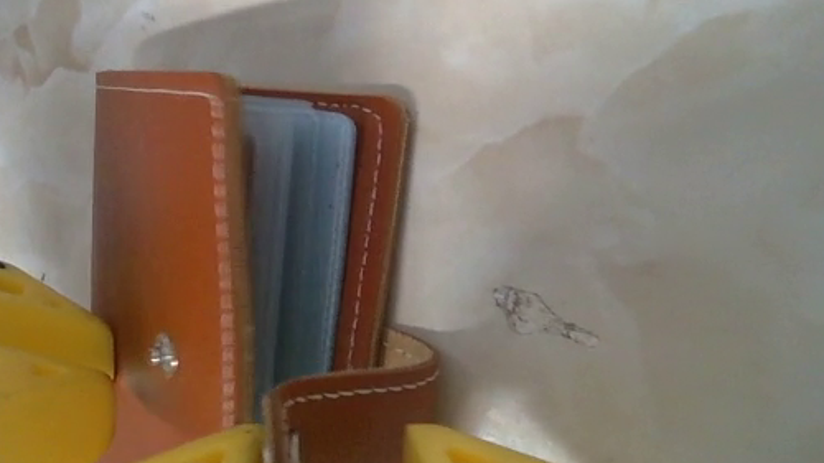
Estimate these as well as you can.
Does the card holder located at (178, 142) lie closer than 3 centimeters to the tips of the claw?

No

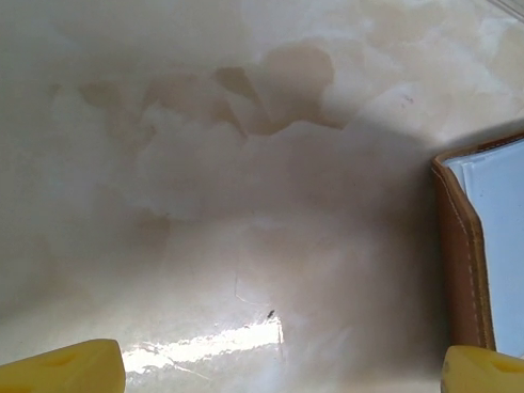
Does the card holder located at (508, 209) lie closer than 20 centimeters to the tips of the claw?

Yes

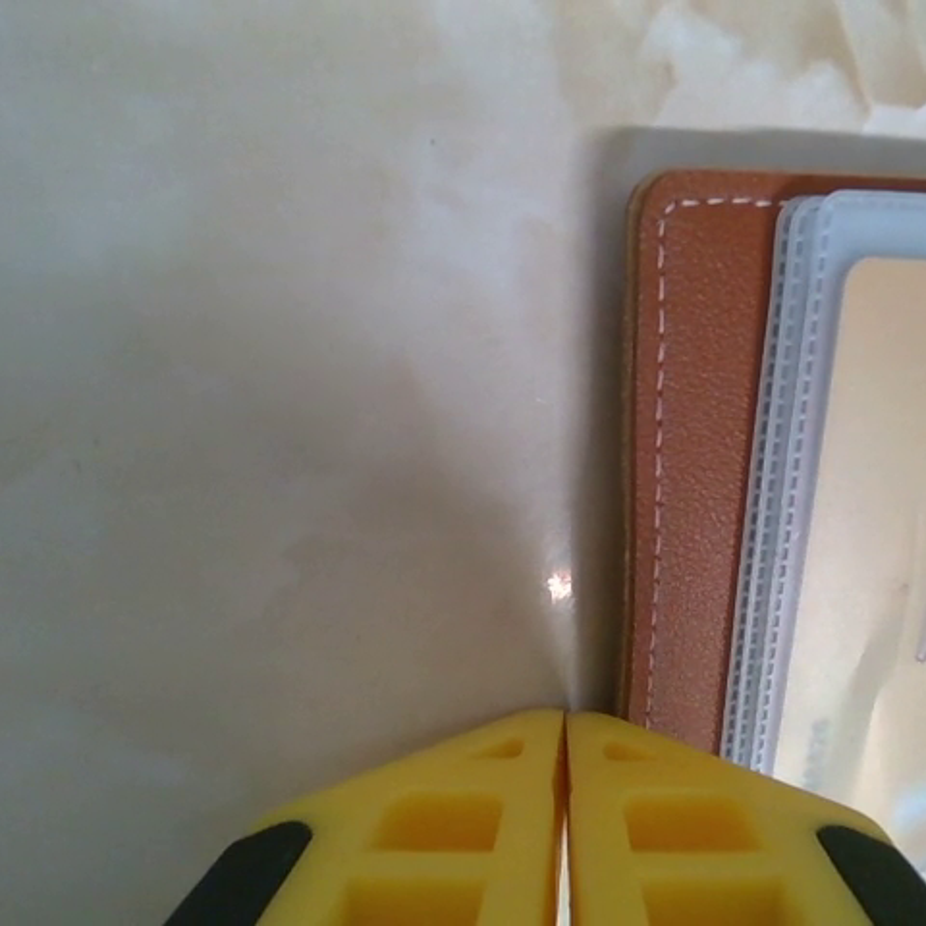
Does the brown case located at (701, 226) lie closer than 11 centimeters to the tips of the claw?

Yes

